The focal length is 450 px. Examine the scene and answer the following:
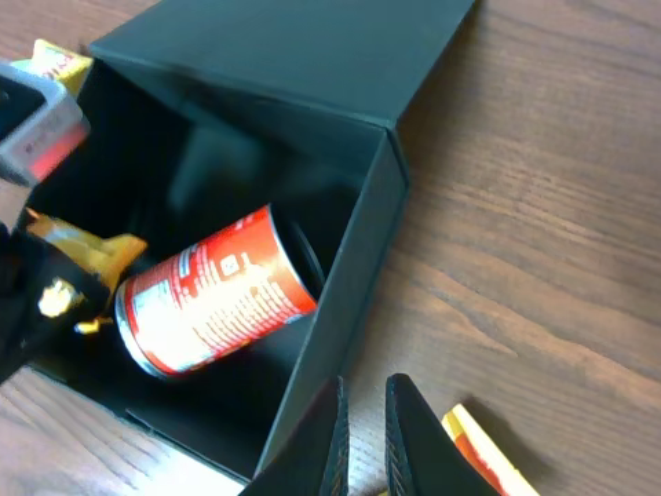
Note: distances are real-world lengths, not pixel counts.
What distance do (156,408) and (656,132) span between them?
1.102ft

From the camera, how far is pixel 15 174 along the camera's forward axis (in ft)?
0.617

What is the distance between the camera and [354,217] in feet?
0.699

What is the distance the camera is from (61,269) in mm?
211

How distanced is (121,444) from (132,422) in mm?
107

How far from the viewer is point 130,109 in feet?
1.030

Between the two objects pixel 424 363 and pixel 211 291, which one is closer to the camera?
pixel 211 291

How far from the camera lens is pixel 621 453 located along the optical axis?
0.230m

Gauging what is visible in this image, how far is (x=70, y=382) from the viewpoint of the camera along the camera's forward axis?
0.243m

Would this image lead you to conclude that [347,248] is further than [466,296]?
No

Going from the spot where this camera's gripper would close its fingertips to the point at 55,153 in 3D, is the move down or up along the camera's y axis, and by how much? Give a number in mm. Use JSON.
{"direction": "up", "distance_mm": 75}

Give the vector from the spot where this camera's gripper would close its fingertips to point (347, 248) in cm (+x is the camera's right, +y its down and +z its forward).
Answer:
(0.2, -3.4, 12.1)

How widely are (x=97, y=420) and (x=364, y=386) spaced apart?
191 mm

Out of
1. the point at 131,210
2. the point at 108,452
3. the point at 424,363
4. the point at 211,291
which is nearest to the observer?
the point at 211,291

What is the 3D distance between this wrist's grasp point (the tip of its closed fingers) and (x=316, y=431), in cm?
2.8

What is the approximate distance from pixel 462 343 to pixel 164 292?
0.173 m

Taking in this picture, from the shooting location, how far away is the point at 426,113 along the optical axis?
0.302 meters

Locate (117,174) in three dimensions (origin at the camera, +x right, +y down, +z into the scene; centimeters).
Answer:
(-14.9, -5.2, 32.5)

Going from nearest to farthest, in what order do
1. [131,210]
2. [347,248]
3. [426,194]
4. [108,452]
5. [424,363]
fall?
[347,248] → [424,363] → [426,194] → [108,452] → [131,210]

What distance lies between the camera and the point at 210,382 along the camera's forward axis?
0.302 m

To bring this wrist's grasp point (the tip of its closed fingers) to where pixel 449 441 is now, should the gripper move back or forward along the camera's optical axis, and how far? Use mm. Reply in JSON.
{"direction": "back", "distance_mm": 30}

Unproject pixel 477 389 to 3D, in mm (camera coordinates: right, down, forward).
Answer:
(87, 83, 258)

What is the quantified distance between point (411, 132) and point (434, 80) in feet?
0.137

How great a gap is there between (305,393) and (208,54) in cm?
19.9

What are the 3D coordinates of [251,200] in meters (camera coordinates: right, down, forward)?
(-0.055, -0.034, 0.321)

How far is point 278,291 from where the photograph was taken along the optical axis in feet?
0.773

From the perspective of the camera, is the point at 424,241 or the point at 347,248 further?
the point at 424,241
